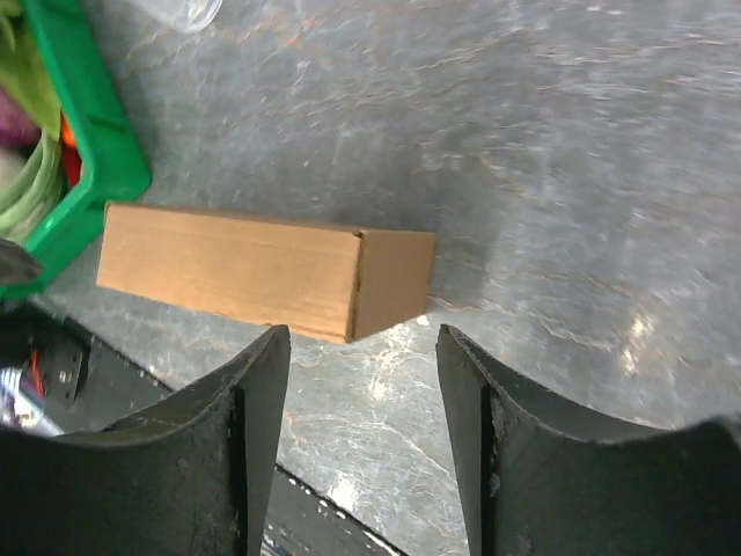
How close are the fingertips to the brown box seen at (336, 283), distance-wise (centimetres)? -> Close to 5.6 centimeters.
